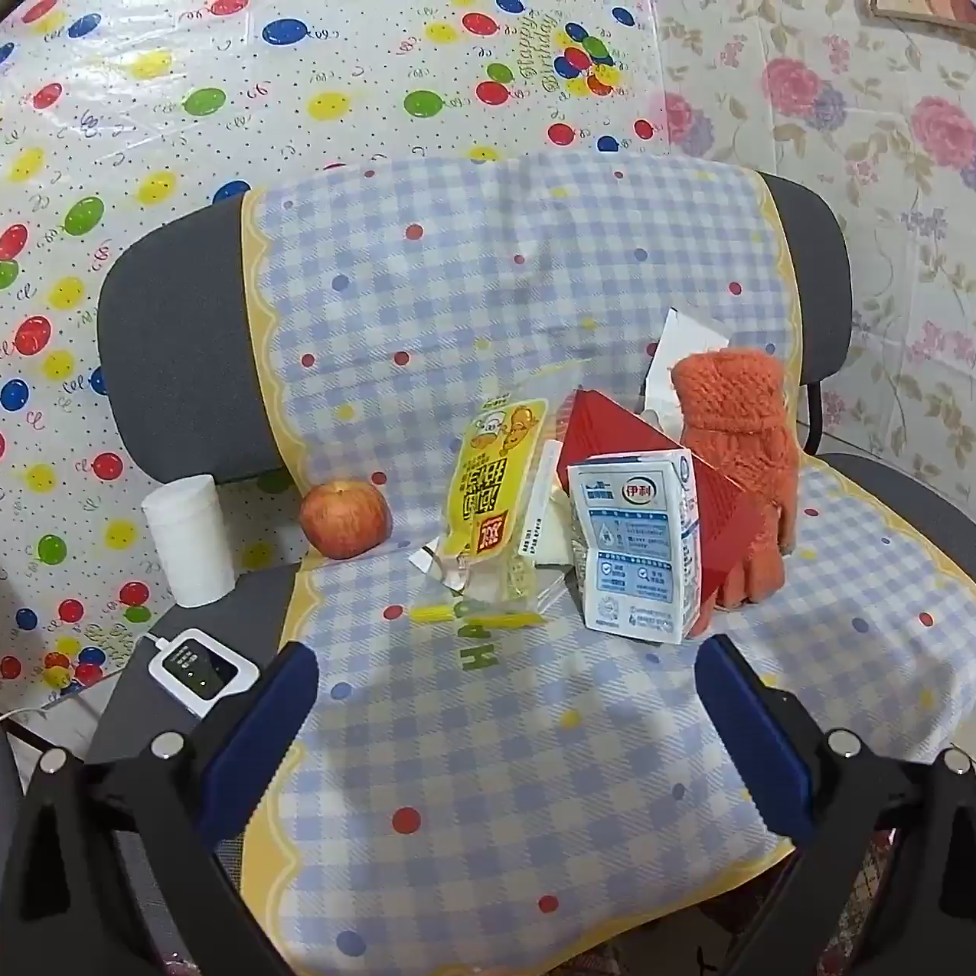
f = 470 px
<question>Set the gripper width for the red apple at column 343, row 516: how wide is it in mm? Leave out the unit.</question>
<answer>78</answer>
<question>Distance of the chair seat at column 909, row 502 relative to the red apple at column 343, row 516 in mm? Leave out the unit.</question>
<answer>581</answer>
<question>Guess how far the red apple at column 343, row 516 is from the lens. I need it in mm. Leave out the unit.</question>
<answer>393</answer>
